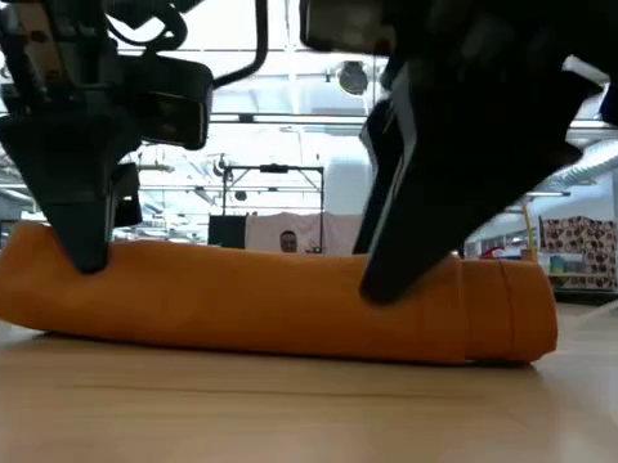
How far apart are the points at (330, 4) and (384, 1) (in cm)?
2.0
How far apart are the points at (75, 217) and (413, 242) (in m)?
0.156
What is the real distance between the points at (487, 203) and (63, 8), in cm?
19.4
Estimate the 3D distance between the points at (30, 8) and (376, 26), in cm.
14.1
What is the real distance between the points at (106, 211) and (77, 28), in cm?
8.8
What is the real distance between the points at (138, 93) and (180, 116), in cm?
2.7
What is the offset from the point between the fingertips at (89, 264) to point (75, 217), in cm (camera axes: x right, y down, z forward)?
-0.6, -2.2, -0.1
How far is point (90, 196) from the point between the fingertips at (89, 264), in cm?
3.3
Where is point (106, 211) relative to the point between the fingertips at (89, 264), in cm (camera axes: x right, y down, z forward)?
-0.2, -2.6, 2.1
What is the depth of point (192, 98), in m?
0.248
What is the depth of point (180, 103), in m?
0.251
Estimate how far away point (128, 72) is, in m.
0.239
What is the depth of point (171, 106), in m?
0.253
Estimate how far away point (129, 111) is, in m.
0.255
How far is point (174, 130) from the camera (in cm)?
27.0
